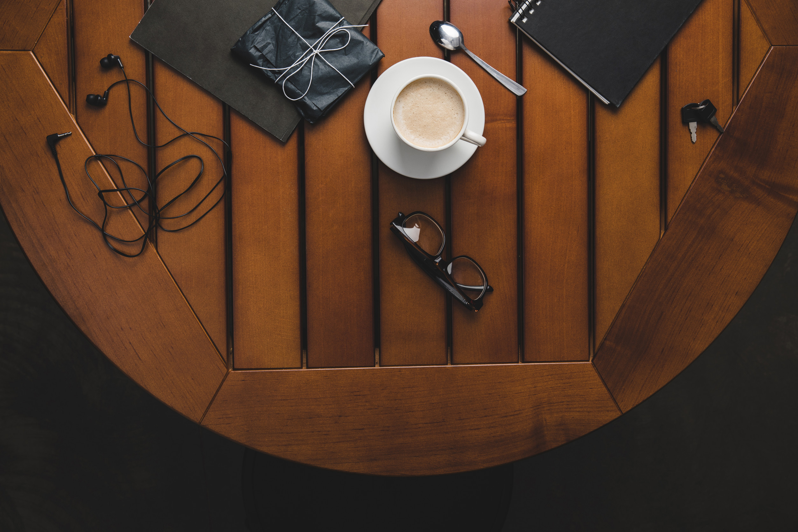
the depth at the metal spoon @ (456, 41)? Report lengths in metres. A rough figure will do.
Somewhere near 0.65 m.
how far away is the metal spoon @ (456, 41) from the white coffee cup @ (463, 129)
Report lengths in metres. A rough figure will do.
0.13 m
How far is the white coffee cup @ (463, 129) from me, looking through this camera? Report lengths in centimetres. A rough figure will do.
60 cm.
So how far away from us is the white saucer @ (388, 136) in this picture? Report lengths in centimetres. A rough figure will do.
About 64 cm.
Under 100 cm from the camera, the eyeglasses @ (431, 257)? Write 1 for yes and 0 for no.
1
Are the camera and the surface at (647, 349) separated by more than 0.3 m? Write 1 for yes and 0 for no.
1
